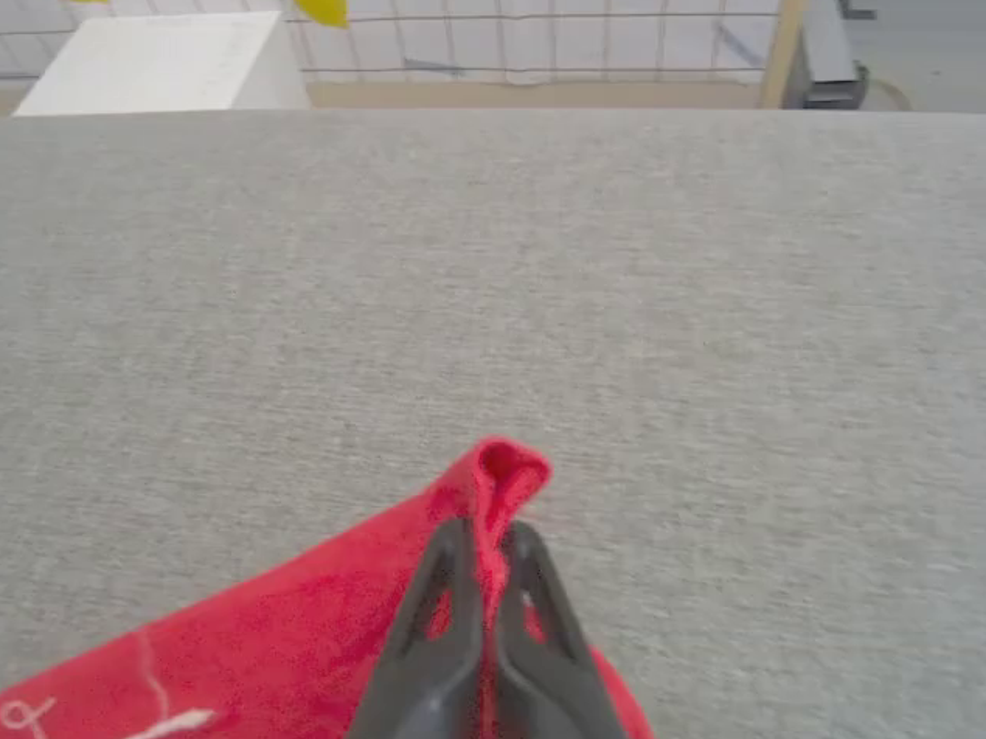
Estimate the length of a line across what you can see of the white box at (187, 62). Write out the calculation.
Actual size ≈ 24.2 cm
Edge pixels: (49, 66), (295, 59)
Apparent size = √((295 - 49)² + (66 - 59)²) = 246 px
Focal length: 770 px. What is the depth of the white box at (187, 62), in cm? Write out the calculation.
Distance from the camera = focal length × actual size / apparent size = 770 × 24.2 / 246 = 75.7 cm
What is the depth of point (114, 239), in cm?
24.1
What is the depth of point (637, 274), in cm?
20.7
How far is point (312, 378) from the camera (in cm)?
19.7
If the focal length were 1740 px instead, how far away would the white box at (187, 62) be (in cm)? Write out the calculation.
Distance from the camera = focal length × actual size / apparent size = 1740 × 24.2 / 246 = 171.2 cm
